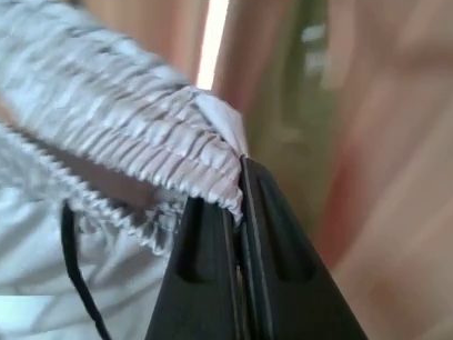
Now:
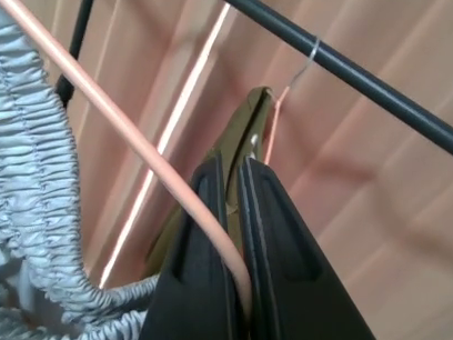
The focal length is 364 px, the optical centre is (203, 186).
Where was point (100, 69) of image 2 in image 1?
[112, 12]
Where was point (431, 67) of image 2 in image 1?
out of view
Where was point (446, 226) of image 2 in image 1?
out of view
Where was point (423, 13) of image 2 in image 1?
out of view
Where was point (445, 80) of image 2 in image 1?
out of view
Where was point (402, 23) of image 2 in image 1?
out of view
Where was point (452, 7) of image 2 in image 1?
out of view
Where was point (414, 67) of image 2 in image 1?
out of view
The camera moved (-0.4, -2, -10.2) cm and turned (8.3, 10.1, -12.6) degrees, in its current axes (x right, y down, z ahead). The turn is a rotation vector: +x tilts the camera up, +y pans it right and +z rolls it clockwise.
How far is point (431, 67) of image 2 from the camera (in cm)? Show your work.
Same point in image 1: out of view, so can't triangulate
Depth ≈ 50.5 cm
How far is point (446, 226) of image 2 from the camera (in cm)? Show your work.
Same point in image 1: out of view, so can't triangulate
Depth ≈ 58.3 cm
